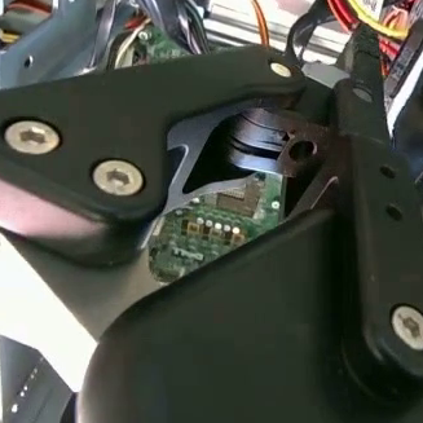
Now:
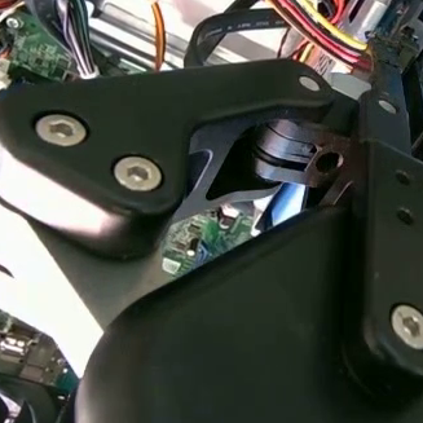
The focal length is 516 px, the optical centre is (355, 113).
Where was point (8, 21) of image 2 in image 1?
[140, 35]
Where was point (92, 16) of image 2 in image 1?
[204, 18]
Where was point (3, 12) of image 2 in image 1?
[135, 29]
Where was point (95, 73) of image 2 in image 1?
hidden
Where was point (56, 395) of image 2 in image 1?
hidden
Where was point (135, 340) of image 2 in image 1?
on the gripper
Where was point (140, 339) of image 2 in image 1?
on the gripper
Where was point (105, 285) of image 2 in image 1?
on the gripper
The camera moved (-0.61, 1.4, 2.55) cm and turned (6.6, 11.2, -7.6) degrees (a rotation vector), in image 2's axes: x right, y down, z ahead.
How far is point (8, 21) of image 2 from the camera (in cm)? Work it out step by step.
Match in image 1: (140, 35)
Lens distortion: too large to triangulate
Depth ≈ 27.7 cm
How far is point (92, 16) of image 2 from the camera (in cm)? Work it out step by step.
Match in image 1: (204, 18)
Lens distortion: small
With the camera's turn undone = (204, 18) rotated by (-6.6, -11.2, 7.6) degrees = (102, 46)
Disparity in y = 46 - 16 = 30 px
Pixels from centre = 46 - 113 = -67 px
Depth = (focal length × move down - pixels from centre × move ahead) / disparity = (516 × 1.4 - (-67) × 2.55) / 30 = (722.4 - (-170.85)) / 30 = 893.25 / 30 = 29.8 cm
